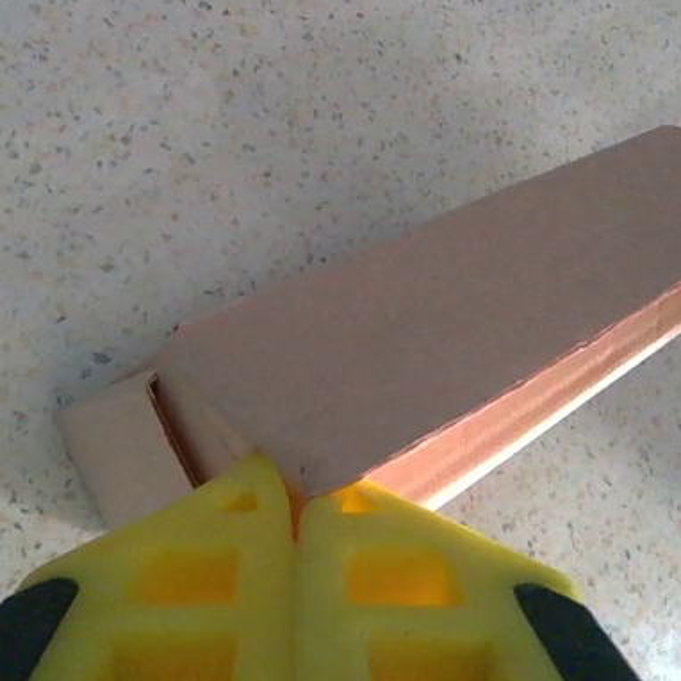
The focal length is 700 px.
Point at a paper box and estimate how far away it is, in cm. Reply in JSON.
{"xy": [410, 361], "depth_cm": 11.0}
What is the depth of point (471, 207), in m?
0.142
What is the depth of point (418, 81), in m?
0.277
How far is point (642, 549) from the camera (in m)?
0.283
